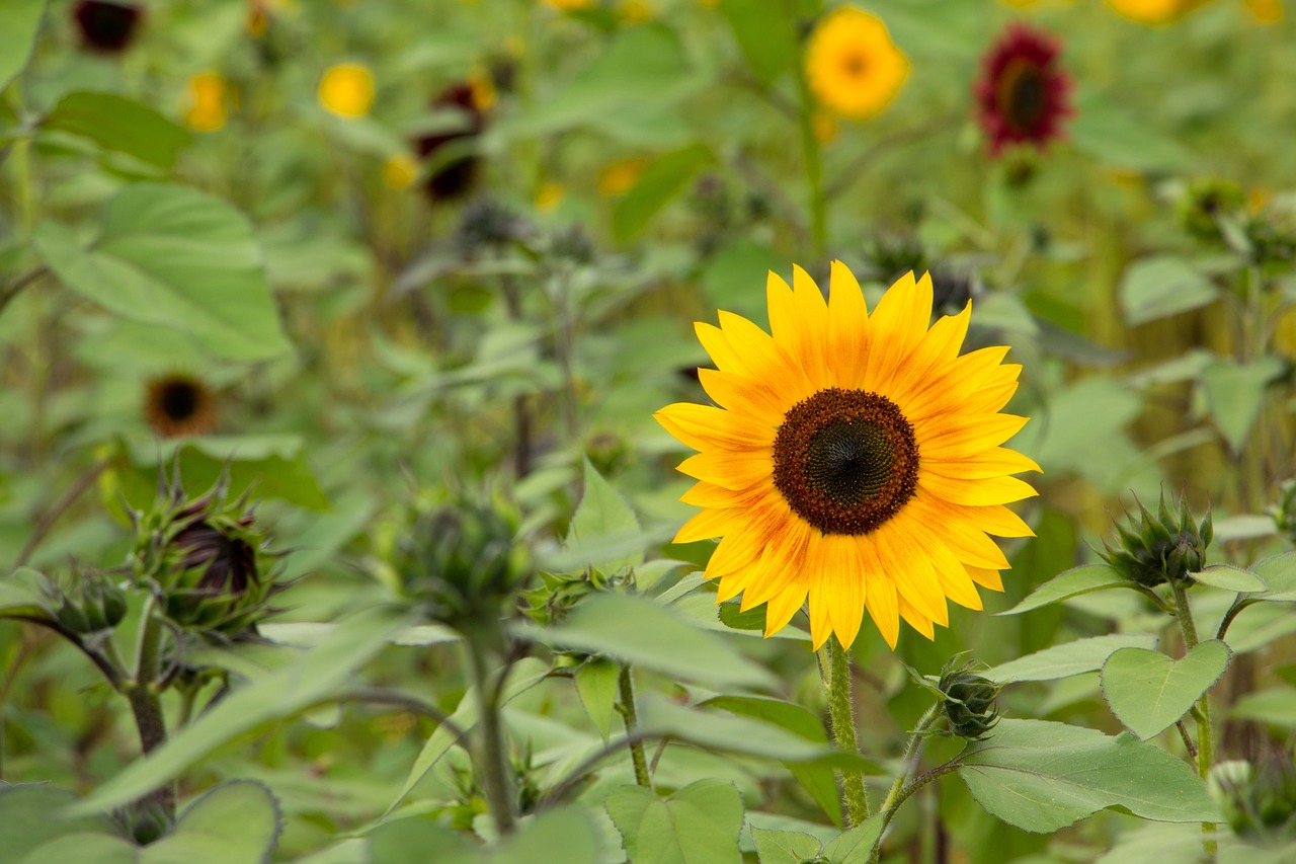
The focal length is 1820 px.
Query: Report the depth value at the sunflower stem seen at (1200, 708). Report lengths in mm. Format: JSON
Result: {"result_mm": 715}
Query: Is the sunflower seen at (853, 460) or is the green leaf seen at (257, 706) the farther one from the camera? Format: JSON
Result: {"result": "sunflower"}
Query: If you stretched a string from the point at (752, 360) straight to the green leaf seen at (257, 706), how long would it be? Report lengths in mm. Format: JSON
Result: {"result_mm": 252}
